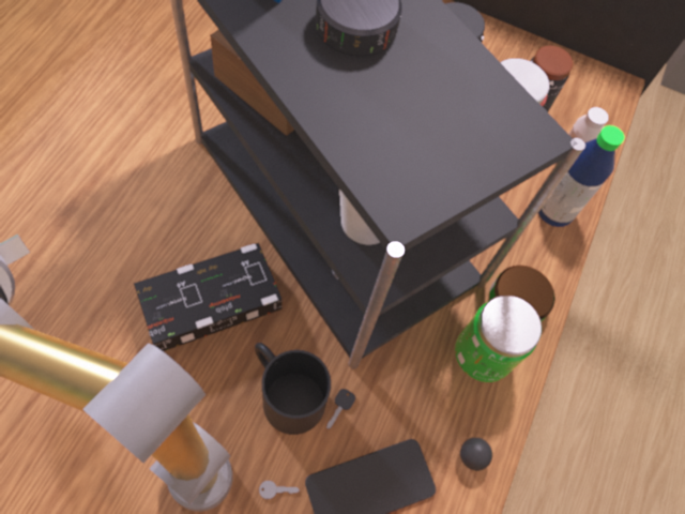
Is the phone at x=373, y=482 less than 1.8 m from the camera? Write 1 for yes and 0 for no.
1
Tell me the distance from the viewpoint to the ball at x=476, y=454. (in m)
The depth is 0.774 m.
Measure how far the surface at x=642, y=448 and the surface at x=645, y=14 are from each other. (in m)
Somewhere around 1.123 m.
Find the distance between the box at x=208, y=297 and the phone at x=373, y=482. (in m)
Straight line: 0.308 m.
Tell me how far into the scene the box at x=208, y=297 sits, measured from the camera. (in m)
I'd say 0.831 m.
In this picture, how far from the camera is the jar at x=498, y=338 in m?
The jar at x=498, y=338 sits about 0.759 m away.
